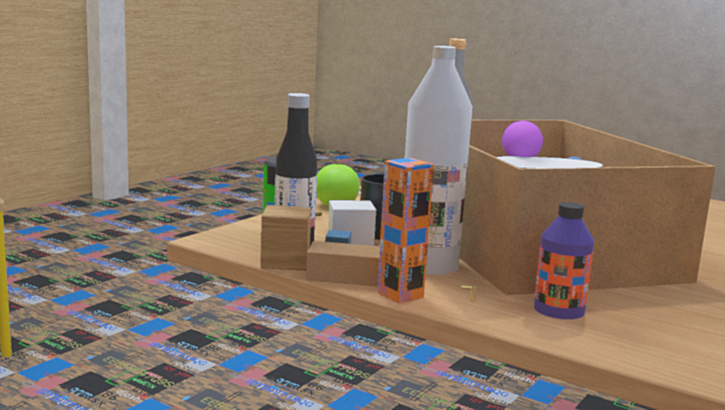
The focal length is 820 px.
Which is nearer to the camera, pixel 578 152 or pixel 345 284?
pixel 345 284

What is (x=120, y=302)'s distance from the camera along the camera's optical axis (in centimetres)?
278.6

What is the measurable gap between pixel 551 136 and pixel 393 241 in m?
0.582

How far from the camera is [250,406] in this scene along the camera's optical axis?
2145mm

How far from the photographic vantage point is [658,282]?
1.147 m

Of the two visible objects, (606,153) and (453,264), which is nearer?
(453,264)

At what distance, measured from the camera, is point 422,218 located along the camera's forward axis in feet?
3.346

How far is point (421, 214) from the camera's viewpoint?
3.339 feet

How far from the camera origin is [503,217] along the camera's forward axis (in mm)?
1079

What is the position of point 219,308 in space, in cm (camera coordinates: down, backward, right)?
(35.3, -278.0, -48.6)

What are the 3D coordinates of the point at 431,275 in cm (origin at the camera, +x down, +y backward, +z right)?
(9.8, -114.0, 9.6)

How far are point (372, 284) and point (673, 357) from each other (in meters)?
0.382

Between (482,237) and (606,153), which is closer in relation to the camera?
(482,237)

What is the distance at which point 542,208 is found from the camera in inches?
41.76

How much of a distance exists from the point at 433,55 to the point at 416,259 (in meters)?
0.282

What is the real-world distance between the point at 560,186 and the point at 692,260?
0.820 feet

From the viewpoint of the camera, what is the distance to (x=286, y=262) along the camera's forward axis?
1129 mm
